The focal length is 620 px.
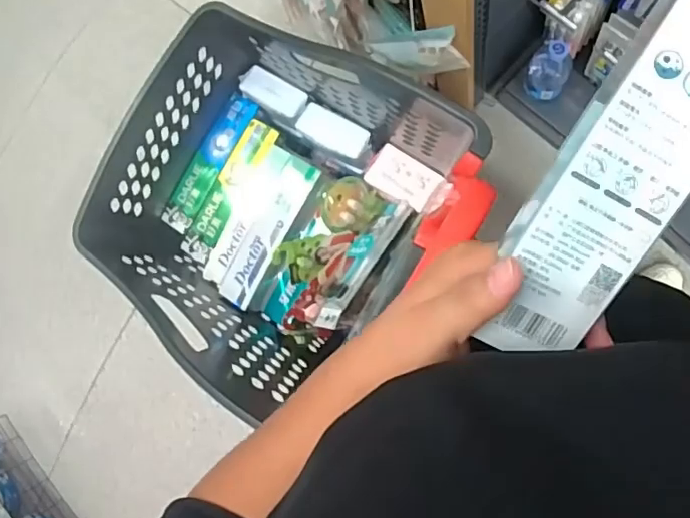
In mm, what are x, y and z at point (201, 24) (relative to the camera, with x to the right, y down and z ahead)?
(-213, -315, 788)

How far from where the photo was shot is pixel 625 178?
0.218 m

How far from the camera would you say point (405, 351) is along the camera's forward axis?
263 mm

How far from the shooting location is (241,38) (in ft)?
2.835

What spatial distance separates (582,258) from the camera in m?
0.238

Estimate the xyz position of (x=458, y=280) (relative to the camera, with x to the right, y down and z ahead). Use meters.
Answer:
(0.048, 0.009, 0.254)

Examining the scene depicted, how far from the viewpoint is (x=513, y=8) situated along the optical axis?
83.8 cm

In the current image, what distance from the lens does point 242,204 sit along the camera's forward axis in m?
0.952

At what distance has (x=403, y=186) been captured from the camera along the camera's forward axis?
900 mm

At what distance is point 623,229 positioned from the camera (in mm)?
229

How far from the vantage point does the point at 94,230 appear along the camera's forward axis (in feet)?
2.725

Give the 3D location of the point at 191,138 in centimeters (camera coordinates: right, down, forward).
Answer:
(-24.9, -18.7, 94.1)
